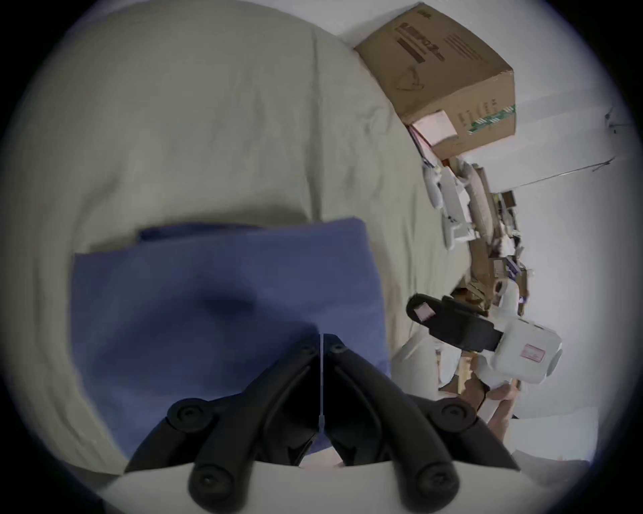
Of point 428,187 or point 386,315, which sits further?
point 428,187

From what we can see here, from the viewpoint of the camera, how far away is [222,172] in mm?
136

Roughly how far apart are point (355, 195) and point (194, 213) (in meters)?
0.189

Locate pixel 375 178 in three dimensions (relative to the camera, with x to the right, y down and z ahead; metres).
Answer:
(0.088, -0.129, 0.284)

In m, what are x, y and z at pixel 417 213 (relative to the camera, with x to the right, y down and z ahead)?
(0.208, -0.096, 0.375)

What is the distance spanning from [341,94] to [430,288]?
44.4cm

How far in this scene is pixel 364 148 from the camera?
0.927 ft

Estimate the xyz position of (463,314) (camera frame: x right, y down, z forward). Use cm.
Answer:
(15.4, 6.1, 16.4)

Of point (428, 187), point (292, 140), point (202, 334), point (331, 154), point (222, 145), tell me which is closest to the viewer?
point (202, 334)

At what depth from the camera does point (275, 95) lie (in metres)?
0.184

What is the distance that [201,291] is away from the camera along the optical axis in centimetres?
11.6

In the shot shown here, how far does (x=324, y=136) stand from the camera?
22.3 centimetres

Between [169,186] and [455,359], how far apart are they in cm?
91.6

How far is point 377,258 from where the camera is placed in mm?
248

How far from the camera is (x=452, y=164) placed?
2.766 ft

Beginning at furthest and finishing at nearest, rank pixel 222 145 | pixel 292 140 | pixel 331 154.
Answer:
pixel 331 154, pixel 292 140, pixel 222 145

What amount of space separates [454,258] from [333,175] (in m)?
0.554

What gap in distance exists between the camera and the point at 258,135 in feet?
0.532

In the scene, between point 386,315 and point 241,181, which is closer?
point 241,181

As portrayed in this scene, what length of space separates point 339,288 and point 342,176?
152 mm

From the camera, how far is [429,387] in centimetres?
24.5

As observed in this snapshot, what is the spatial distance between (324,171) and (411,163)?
0.362 m

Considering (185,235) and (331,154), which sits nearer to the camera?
(185,235)
